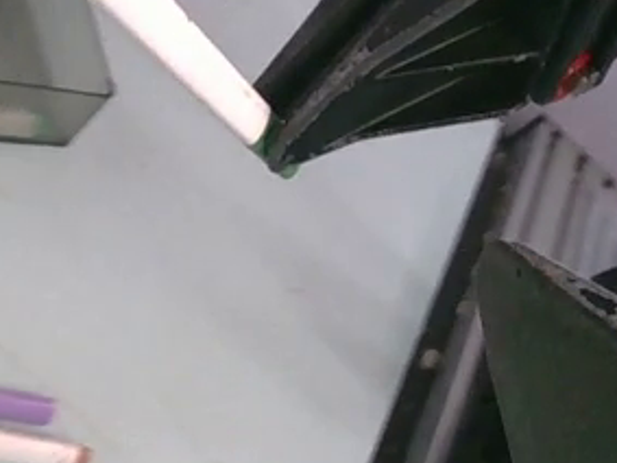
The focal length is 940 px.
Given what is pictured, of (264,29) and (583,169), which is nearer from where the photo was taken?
(264,29)

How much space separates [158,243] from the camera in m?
0.487

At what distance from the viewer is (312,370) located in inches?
20.03

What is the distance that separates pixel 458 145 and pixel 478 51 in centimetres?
44.5

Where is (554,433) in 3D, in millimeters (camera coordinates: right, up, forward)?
(30, -25, 122)

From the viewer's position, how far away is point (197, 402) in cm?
45.5

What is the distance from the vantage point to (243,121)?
0.792 feet

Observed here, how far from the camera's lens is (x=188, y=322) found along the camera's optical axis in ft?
1.554

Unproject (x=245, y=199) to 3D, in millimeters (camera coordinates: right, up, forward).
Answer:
(-38, 19, 540)

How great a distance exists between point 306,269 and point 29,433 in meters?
0.199

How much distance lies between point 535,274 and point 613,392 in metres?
0.027

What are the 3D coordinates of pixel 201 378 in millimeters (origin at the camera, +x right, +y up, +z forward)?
(-53, -71, 462)

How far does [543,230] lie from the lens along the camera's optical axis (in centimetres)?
70.0

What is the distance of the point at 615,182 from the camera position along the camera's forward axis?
31.51 inches

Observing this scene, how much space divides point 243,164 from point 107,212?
4.10 inches

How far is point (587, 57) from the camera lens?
268 mm

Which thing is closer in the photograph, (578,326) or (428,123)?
(578,326)

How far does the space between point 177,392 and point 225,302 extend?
62 millimetres

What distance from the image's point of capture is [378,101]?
26.0cm

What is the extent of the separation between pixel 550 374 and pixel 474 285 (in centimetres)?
50.4

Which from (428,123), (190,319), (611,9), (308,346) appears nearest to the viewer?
(611,9)

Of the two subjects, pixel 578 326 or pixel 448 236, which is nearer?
pixel 578 326

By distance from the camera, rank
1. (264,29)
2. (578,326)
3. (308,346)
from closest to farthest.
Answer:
(578,326) → (308,346) → (264,29)
